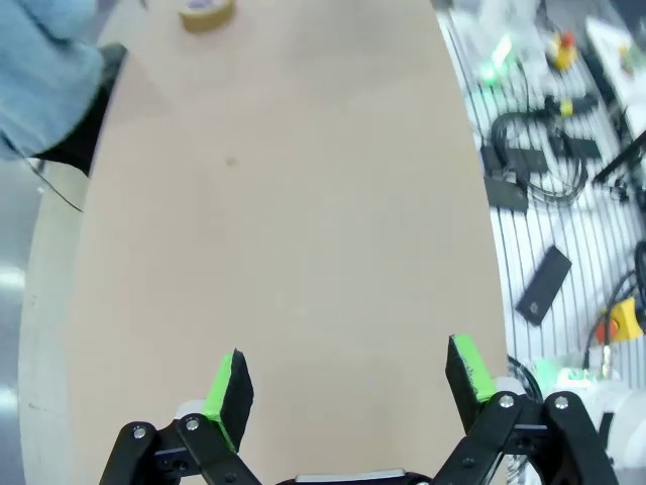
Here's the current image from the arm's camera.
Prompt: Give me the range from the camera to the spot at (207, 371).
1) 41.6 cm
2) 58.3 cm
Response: 1) 41.6 cm

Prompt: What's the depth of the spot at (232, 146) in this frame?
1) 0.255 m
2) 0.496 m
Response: 2) 0.496 m

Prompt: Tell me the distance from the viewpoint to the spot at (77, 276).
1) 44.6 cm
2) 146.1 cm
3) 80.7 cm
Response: 1) 44.6 cm

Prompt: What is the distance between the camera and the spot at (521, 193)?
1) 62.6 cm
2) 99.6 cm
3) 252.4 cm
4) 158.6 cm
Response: 1) 62.6 cm

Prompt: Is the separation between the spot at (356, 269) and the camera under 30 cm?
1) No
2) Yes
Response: 1) No

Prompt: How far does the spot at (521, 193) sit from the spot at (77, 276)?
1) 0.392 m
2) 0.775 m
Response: 2) 0.775 m

